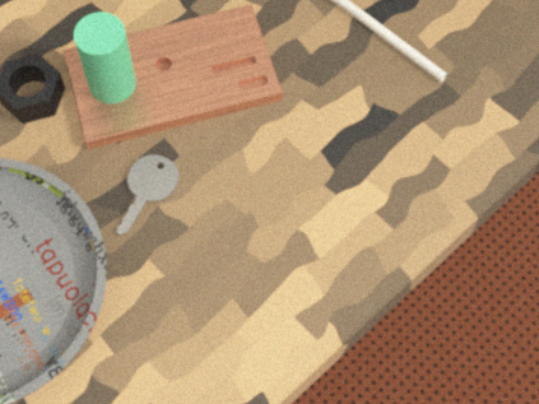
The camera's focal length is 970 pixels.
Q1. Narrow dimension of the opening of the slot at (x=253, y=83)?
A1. 0.6 cm

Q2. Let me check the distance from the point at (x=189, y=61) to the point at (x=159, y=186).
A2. 7.7 cm

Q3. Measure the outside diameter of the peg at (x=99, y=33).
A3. 2.6 cm

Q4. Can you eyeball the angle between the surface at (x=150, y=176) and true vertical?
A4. 90°

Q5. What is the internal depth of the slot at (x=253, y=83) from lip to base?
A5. 0.3 cm

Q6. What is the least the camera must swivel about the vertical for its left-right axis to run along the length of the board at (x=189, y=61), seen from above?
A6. 17°

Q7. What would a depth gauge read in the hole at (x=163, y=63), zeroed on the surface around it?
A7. 0.6 cm

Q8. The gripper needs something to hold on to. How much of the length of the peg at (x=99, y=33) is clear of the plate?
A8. 5.0 cm

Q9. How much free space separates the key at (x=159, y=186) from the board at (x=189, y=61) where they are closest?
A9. 1.5 cm

